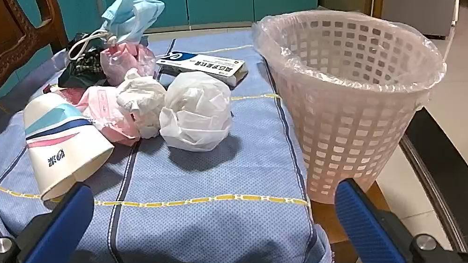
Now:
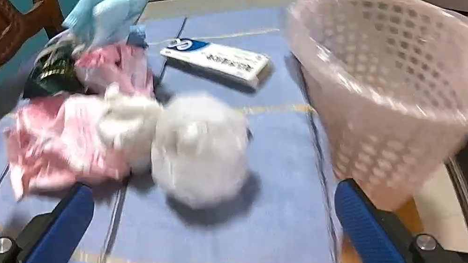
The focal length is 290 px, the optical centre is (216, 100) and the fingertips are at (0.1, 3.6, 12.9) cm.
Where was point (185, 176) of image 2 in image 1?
[187, 126]
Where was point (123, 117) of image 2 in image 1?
[140, 90]
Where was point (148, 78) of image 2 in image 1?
[154, 73]
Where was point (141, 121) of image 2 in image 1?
[153, 95]
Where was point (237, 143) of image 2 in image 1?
[225, 102]
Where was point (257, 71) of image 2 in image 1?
[234, 71]
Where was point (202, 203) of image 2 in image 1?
[200, 145]
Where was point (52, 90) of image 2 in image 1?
[77, 78]
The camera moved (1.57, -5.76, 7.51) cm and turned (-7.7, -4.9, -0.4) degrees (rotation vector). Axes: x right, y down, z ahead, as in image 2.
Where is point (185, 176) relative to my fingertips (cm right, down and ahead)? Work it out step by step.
Match in image 1: (187, 126)
Lens distortion: small
Corrected for the turn = (187, 126) rotated by (7.7, 4.9, 0.4) degrees = (212, 87)
Parallax in y = 87 − 176 = -89 px
Pixels from centre = 87 − 100 = -13 px
Depth = (focal length × move down − pixels from centre × move ahead) ÷ parallax = (290 × (-5.76) − (-13) × 7.51) ÷ (-89) = (-1670.4 − (-97.63)) ÷ (-89) = -1572.77 ÷ (-89) = 17.7 cm
Right of the camera ≈ -1.9 cm
Down from the camera ≈ 4.8 cm
From the fingertips = (right, down, depth) − fingertips = (-1.9, 4.8, 17.7) − (0.1, 3.6, 12.9) = (-2.0, 1.2, 4.8) cm
Is that point where the fingertips would close? no
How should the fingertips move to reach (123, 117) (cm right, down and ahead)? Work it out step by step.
Match in image 1: (140, 90)
Lens distortion: small
Corrected for the turn = (140, 90) rotated by (7.7, 4.9, 0.4) degrees = (165, 51)
Parallax in y = 51 − 117 = -66 px
Pixels from centre = 51 − 100 = -49 px
Depth = (focal length × move down − pixels from centre × move ahead) ÷ parallax = (290 × (-5.76) − (-49) × 7.51) ÷ (-66) = (-1670.4 − (-367.99)) ÷ (-66) = -1302.41 ÷ (-66) = 19.7 cm
Right of the camera ≈ -6.5 cm
Down from the camera ≈ 1.2 cm
From the fingertips = (right, down, depth) − fingertips = (-6.5, 1.2, 19.7) − (0.1, 3.6, 12.9) = (-6.6, -2.4, 6.8) cm
Is that point where the fingertips would close? no
